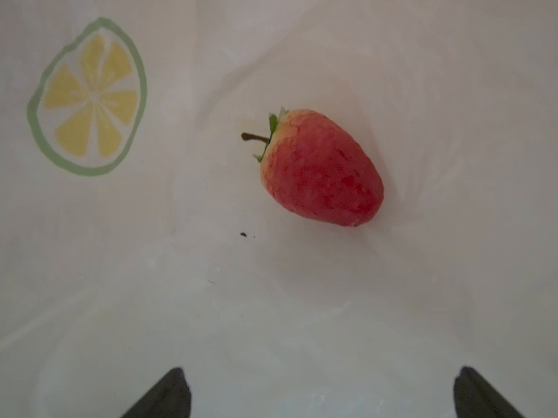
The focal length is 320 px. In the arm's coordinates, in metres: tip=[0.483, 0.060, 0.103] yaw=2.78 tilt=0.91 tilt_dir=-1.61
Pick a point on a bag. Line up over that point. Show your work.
Bag: at (546, 75)
Where the gripper would land: (380, 365)
Error right in the image ≈ 0.109 m
Error up in the image ≈ 0.143 m
Image right, in the arm's axes = (cos(yaw), sin(yaw)) = (cos(2.78), sin(2.78)) = (-0.935, 0.354)
Image up, in the arm's axes = (-sin(yaw), cos(yaw)) = (-0.354, -0.935)
Move = error right × image right + error up × image up = 0.109 × (-0.935, 0.354) + 0.143 × (-0.354, -0.935) = (-0.153, -0.095) m
Target = tip + move = (0.483, 0.060) + (-0.153, -0.095) = (0.330, -0.035) m
Distance to move = √((-0.153)² + (-0.095)²) = 0.180 m
Lined up before the move (within 0.02 m)? 0.180 ≥ 0.02, so no
